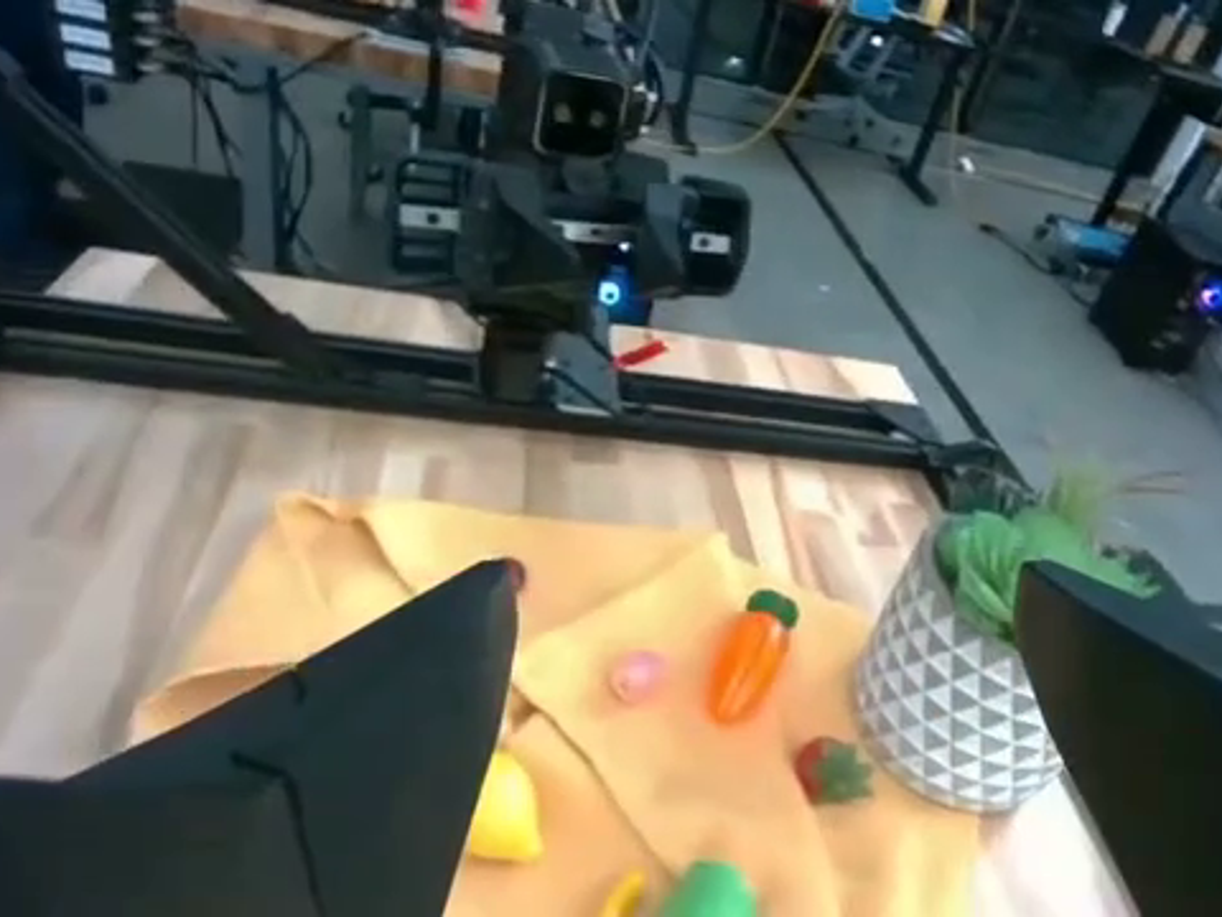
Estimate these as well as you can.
Q1. The gripper is over the carrot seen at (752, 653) and must go to the lemon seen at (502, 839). Which way across the image should it move, right or left?
A1. Left.

Q2. To swap the carrot and the lemon, which way should someone at the camera slide the lemon, right or left?
A2. Right.

